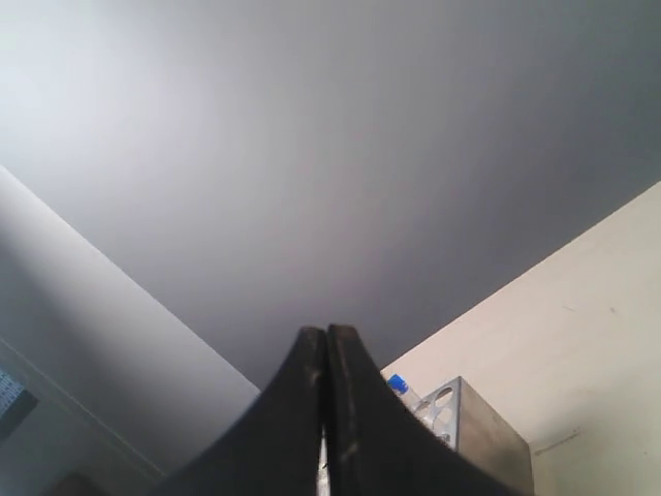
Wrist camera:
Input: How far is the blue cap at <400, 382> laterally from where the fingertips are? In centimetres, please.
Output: right by 6.6 centimetres
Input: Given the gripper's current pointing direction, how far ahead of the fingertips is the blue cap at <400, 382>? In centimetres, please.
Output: 27.1 centimetres
